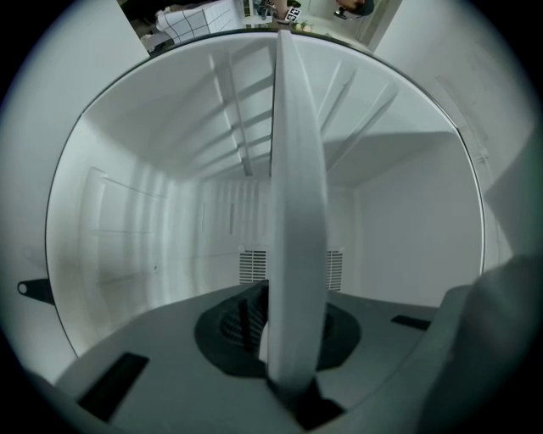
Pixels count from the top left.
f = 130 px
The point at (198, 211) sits 23.0 centimetres from the camera.
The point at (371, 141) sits 11.0 centimetres from the camera.
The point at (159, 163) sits 15.5 centimetres from the camera.
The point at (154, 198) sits 18.0 centimetres from the camera.
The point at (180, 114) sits 8.4 centimetres from the camera.
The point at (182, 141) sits 12.0 centimetres from the camera.
